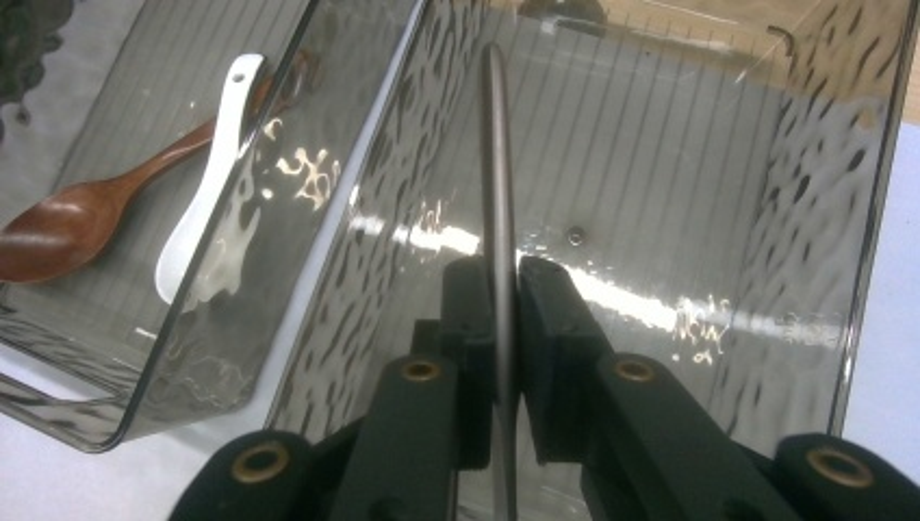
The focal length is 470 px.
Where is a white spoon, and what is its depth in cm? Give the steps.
Position in the image: (211, 163)
Edge pixels: (163, 299), (254, 55)
Apparent size = √((254 − 163)² + (299 − 55)²) = 260 px
Physical size ≈ 12.8 cm
Distance = focal length × physical size / apparent size = 470 × 12.8 / 260 = 23.1 cm
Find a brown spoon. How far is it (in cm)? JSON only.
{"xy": [74, 222], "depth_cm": 22.2}
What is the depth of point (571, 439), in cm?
7.6
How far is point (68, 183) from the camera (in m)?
0.25
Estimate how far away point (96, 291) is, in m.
0.24
